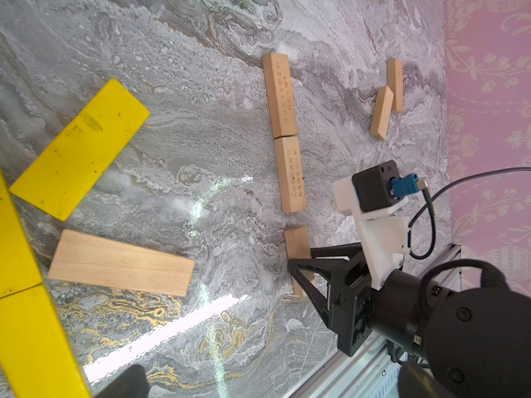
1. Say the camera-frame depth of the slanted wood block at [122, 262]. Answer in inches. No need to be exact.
7in
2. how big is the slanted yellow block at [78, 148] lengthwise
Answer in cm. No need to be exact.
9cm
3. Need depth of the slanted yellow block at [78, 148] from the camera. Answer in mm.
162mm
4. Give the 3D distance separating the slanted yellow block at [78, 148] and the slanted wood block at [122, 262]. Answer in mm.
73mm
